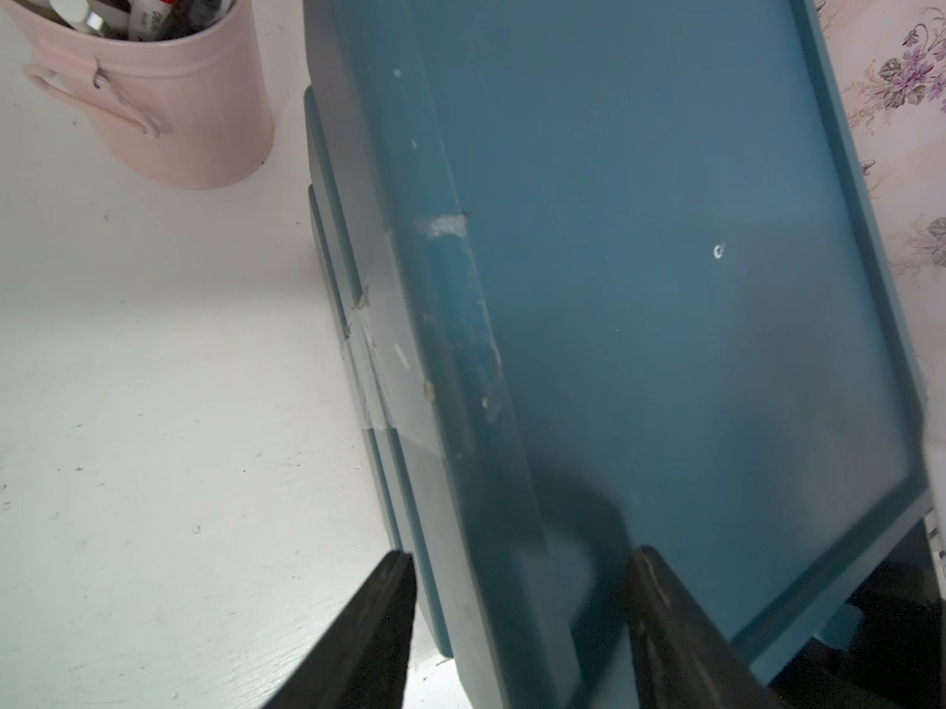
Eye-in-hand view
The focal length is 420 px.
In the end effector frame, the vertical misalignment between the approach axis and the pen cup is four inches up.
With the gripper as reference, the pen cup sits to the left.
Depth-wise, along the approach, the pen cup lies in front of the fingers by six inches.
